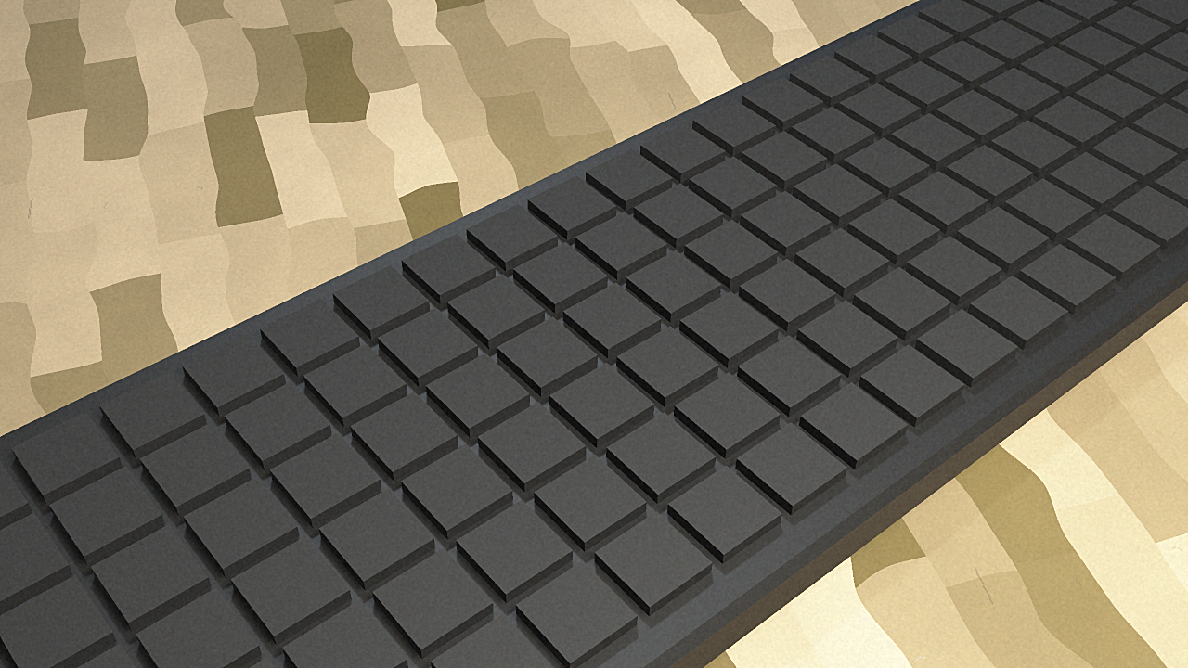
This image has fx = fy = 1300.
Question: The spot at pixel (501,641) vs the keyboard at (632,371), which is nearer the lens? Answer in a sentence.
Answer: The spot at pixel (501,641) is the nearer one.

Question: How far do you reckon the spot at pixel (831,199) is from the keyboard at (632,371)? Tell me briefly.
Answer: Somewhere around 81 millimeters.

Question: Please report the distance between the lens and the spot at pixel (747,237). Tell me briefly.
Answer: Roughly 319 millimeters.

Question: If I'm looking through this camera, how far away is the spot at pixel (313,328)? Answer in a sentence.
Answer: It's 293 millimeters away.

Question: Depth reading at the spot at pixel (946,143)? Answer in a sentence.
Answer: The camera is 350 millimeters from the spot at pixel (946,143).

Question: which is nearer, the spot at pixel (831,199) or the spot at pixel (831,31)
Answer in a sentence.
Answer: The spot at pixel (831,199) is nearer.

Question: Say how far the spot at pixel (313,328) is from the spot at pixel (831,31). Tell me briefly.
Answer: Estimated: 215 millimeters.

